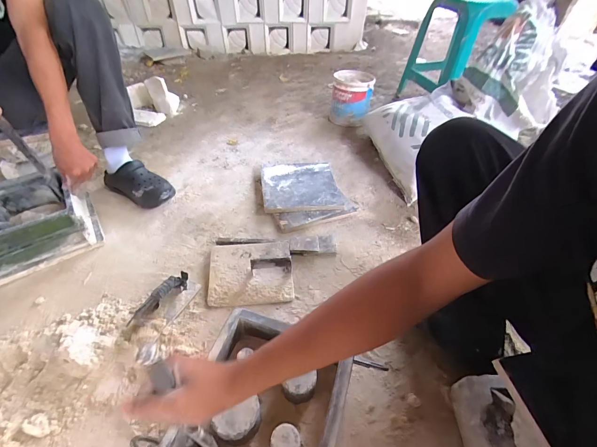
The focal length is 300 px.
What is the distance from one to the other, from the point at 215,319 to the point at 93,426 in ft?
0.892

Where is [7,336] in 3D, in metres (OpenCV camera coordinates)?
(-0.612, 0.239, 0.640)

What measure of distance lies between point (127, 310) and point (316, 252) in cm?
47.1

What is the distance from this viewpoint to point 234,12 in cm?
164.9

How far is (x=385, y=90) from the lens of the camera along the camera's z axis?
5.893 feet

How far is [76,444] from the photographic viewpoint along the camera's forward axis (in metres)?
0.527

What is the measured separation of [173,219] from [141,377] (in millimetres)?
435

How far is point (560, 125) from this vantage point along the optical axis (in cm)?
23.4

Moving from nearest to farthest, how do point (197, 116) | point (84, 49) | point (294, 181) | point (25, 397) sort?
point (25, 397)
point (84, 49)
point (294, 181)
point (197, 116)

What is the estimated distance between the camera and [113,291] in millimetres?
728

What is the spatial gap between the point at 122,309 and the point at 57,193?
0.353 metres

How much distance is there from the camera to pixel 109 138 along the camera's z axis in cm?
83.5

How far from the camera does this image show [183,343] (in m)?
0.649

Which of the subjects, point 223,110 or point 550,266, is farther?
point 223,110

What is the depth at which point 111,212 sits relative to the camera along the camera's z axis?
883mm

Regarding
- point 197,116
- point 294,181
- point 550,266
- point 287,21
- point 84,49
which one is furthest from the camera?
point 287,21

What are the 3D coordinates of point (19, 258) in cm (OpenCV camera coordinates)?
(-65.3, 8.3, 71.4)

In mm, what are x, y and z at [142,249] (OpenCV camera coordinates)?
(-423, 70, 826)

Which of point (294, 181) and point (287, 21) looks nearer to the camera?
point (294, 181)

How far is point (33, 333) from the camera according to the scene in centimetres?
64.5

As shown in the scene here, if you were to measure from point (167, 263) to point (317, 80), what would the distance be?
1.428 metres

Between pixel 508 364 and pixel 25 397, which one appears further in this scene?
pixel 25 397

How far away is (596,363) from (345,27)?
2.722m
